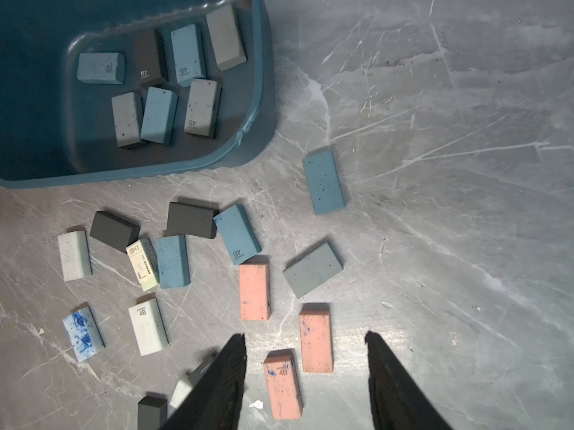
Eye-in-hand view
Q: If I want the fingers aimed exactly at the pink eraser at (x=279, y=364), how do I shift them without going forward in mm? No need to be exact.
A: Correction is 24 mm left and 110 mm down.
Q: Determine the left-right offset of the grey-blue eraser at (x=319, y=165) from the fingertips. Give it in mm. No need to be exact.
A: 9 mm right or so.
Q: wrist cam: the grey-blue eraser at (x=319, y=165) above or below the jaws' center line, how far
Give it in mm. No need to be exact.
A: About 31 mm up.
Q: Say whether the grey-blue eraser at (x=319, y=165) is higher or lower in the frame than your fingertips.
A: The grey-blue eraser at (x=319, y=165) is higher in the frame.
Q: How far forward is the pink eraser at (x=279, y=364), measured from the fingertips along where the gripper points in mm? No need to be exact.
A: Approx. 64 mm.
